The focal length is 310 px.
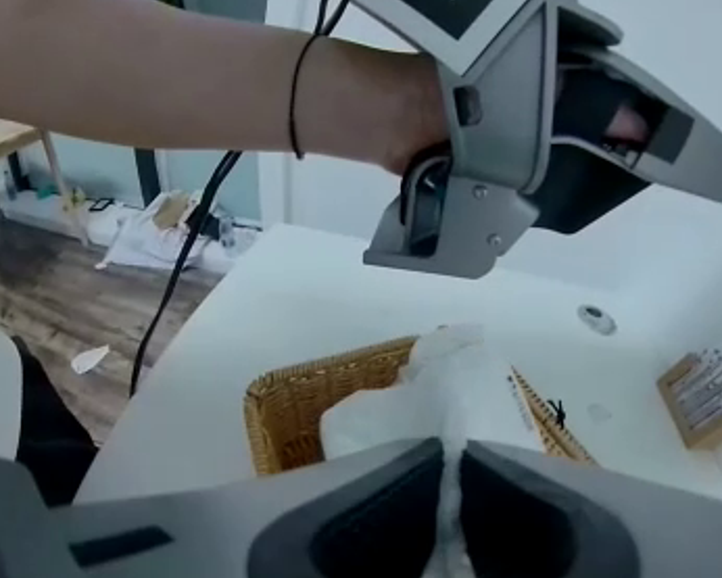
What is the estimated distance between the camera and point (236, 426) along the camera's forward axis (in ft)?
0.863

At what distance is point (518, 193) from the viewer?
4.66 inches

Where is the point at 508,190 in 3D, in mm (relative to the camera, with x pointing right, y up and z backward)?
(59, 41, -115)

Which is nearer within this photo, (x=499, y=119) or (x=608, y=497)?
(x=608, y=497)

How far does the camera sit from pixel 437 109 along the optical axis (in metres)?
0.116

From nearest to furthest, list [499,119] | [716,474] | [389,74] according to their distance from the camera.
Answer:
[499,119] → [389,74] → [716,474]

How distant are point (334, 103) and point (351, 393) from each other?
0.617 feet

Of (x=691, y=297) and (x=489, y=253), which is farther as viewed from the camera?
(x=691, y=297)

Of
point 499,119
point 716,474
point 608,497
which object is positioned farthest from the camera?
point 716,474

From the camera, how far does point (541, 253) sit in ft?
2.325

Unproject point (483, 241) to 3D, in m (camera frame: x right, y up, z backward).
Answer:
(0.054, 0.022, -0.131)

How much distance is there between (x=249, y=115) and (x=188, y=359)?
10.14 inches

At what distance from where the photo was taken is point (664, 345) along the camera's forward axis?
0.305 metres

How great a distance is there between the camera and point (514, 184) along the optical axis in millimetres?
96

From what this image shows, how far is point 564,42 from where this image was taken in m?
0.069

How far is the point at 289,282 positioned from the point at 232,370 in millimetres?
140

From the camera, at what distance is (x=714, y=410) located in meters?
0.194

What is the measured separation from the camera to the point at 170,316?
4.414 ft

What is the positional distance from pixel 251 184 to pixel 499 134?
162.3cm

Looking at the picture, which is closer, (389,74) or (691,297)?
(389,74)

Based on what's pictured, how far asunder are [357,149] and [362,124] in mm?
13

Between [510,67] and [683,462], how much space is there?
425 mm

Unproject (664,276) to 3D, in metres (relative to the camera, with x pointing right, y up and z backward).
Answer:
(0.437, 0.017, -0.319)
